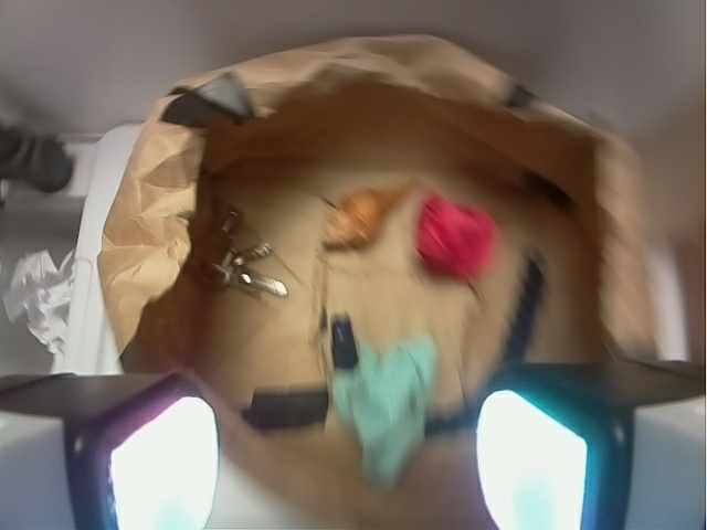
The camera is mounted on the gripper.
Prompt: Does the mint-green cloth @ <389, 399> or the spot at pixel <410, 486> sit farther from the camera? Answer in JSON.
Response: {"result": "spot at pixel <410, 486>"}

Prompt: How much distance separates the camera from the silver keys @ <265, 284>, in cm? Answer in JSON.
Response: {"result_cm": 24.7}

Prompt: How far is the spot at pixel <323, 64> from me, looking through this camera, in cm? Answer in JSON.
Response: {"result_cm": 16.8}

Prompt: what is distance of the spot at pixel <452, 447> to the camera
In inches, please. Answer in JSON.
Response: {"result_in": 9.0}

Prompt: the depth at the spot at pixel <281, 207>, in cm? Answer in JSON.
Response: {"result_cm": 26.1}

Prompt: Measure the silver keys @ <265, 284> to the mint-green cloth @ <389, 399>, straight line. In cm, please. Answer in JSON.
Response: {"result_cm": 11.2}

